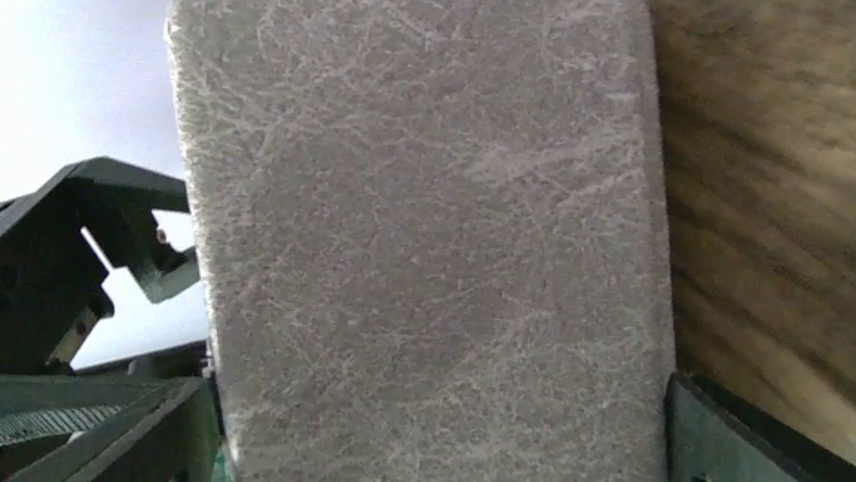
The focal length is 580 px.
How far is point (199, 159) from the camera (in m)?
0.084
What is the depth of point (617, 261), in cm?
8.5
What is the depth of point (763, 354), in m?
0.104
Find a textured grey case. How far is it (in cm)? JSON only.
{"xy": [419, 131], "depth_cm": 8.4}
